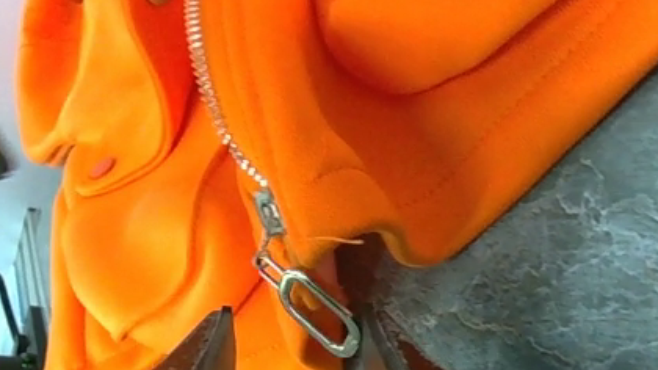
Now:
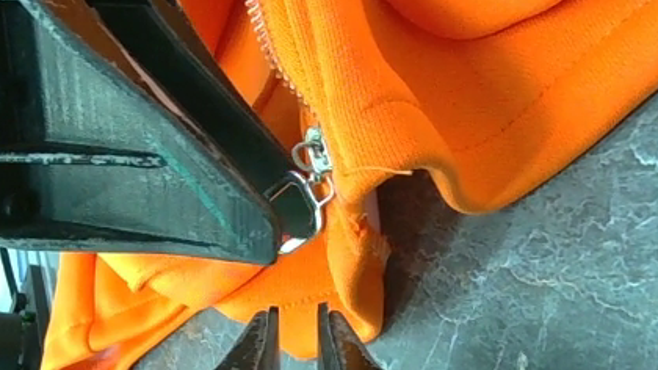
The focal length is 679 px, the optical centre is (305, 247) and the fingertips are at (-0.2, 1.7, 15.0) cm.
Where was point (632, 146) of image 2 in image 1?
[558, 196]
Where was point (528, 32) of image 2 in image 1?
[462, 87]
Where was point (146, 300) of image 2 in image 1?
[133, 345]
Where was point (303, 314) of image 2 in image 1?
[274, 358]
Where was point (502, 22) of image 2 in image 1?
[439, 78]
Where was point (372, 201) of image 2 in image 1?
[329, 260]
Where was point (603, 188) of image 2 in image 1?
[535, 236]
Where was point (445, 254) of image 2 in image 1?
[400, 299]
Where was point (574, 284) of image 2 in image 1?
[513, 329]
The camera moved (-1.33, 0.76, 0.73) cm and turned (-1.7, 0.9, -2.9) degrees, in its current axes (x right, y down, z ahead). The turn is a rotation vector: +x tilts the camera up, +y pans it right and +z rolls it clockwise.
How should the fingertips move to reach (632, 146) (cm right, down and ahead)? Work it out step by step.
In image 1: (558, 196)
Lens distortion: small
Without the rotation = (558, 196) rotated by (1.7, -0.9, 2.9) degrees = (549, 189)
Disparity in x = 549 - 632 = -83 px
Pixels from centre = 549 - 305 = 244 px
Depth = (focal length * move right - pixels from centre * move ahead) / disparity = (679 * (-1.33) - 244 * 0.73) / (-83) = (-903.07 - 178.12) / (-83) = -1081.19 / (-83) = 13.0 cm
Right of the camera = (x - centre x) * depth / focal length = (632 - 305) * 13.0 / 679 = 6.3 cm
Down from the camera = (y - centre y) * depth / focal length = (146 - 247) * 13.0 / 679 = -1.9 cm
Offset = (right, down, depth) - fingertips = (6.3, -1.9, 13.0) - (-0.2, 1.7, 15.0) = (6.5, -3.6, -2.0) cm
Between the fingers? no
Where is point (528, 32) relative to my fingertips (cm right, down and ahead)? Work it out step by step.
In image 1: (462, 87)
Lens distortion: small
Without the rotation = (462, 87) rotated by (1.7, -0.9, 2.9) degrees = (460, 74)
Disparity in x = 460 - 528 = -68 px
Pixels from centre = 460 - 305 = 155 px
Depth = (focal length * move right - pixels from centre * move ahead) / disparity = (679 * (-1.33) - 155 * 0.73) / (-68) = (-903.07 - 113.15) / (-68) = -1016.22 / (-68) = 14.9 cm
Right of the camera = (x - centre x) * depth / focal length = (528 - 305) * 14.9 / 679 = 4.9 cm
Down from the camera = (y - centre y) * depth / focal length = (32 - 247) * 14.9 / 679 = -4.7 cm
Offset = (right, down, depth) - fingertips = (4.9, -4.7, 14.9) - (-0.2, 1.7, 15.0) = (5.1, -6.4, -0.1) cm
Between the fingers? no
